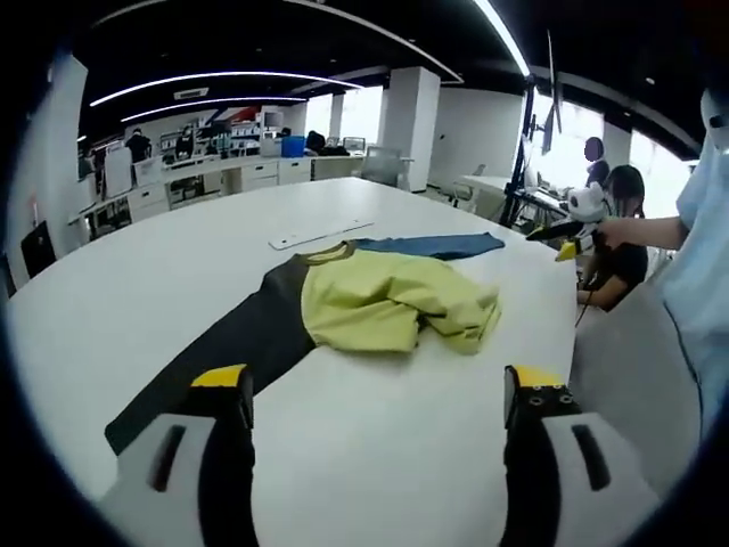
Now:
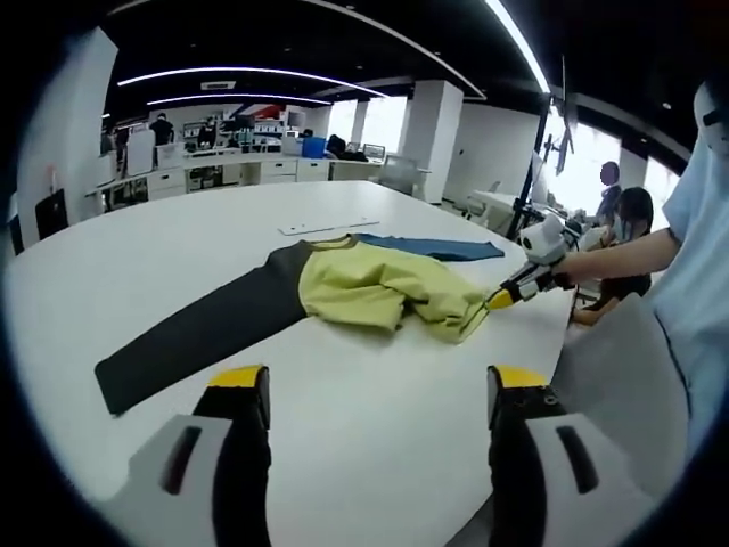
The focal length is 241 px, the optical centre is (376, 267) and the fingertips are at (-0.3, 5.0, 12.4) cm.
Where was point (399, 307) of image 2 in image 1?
[414, 326]
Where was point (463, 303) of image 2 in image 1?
[478, 309]
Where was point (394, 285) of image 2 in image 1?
[406, 300]
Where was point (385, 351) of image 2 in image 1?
[404, 374]
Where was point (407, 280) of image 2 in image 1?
[418, 293]
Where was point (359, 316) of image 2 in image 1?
[372, 340]
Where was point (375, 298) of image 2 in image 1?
[385, 315]
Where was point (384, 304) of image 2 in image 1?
[397, 323]
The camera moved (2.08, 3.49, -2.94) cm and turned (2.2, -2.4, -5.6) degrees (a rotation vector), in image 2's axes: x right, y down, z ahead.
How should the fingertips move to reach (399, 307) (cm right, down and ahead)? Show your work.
Match in image 1: (414, 326)
Lens distortion: small
Without the rotation = (414, 326) rotated by (-2.2, 2.4, 5.6) degrees = (418, 340)
Disparity in y = 340 − 307 = 33 px
Pixels from centre = 340 − 267 = 73 px
Depth = (focal length × move down − pixels from centre × move ahead) ÷ disparity = (241 × 3.49 − 73 × (-2.94)) ÷ 33 = (841.09 − (-214.62)) ÷ 33 = 1055.71 ÷ 33 = 32.0 cm
Right of the camera = (x − centre x) × depth ÷ focal length = (399 − 376) × 32.0 ÷ 241 = 3.1 cm
Down from the camera = (y − centre y) × depth ÷ focal length = (307 − 267) × 32.0 ÷ 241 = 5.3 cm
Offset = (right, down, depth) − fingertips = (3.1, 5.3, 32.0) − (-0.3, 5.0, 12.4) = (3.4, 0.3, 19.6) cm
If I closed now, would that point be between the fingertips? no
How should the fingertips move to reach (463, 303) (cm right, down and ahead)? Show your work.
Match in image 1: (478, 309)
Lens distortion: too large to triangulate
Depth ≈ 32.8 cm
Right of the camera ≈ 12.5 cm
Down from the camera ≈ 5.2 cm
Offset = (right, down, depth) − fingertips = (12.5, 5.2, 32.8) − (-0.3, 5.0, 12.4) = (12.8, 0.2, 20.4) cm
If I closed now, would that point be between the fingertips? no
